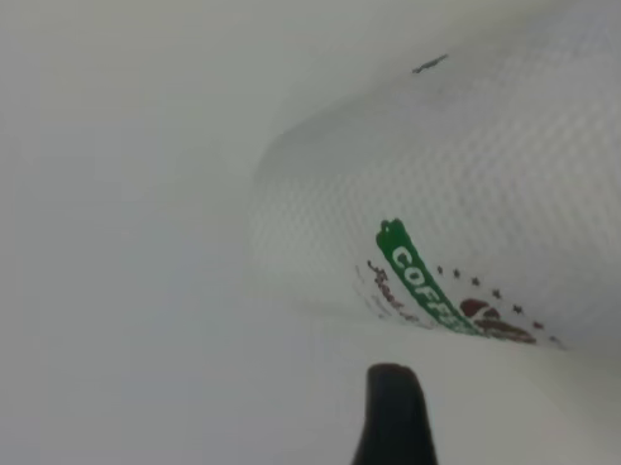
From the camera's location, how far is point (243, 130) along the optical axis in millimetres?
312

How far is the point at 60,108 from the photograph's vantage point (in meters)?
0.38

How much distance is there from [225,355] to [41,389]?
0.447 ft

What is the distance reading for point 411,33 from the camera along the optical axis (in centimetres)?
26.6

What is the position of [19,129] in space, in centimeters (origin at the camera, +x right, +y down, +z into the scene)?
(-14.8, -5.3, 39.4)

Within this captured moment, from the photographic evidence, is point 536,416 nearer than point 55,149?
Yes

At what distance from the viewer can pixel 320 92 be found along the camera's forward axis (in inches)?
11.38

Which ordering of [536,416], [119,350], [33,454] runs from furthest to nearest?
[33,454], [119,350], [536,416]

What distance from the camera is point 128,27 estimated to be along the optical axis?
1.123 feet

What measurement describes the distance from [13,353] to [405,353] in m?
0.24

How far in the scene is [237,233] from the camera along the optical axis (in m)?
0.32

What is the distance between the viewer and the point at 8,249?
412 millimetres

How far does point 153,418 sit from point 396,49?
8.03 inches

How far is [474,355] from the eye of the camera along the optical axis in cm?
26.4

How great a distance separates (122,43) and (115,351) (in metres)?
0.14

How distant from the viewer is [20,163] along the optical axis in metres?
0.40

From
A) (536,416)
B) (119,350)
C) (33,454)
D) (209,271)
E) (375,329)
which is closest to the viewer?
(536,416)

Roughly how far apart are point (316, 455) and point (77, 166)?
7.03 inches

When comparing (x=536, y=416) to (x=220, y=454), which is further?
(x=220, y=454)

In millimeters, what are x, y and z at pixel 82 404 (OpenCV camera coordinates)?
(-115, 88, 390)

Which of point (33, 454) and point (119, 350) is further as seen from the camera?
point (33, 454)

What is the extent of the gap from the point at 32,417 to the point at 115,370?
78 mm

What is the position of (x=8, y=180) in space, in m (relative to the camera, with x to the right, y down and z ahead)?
(-0.158, -0.028, 0.405)
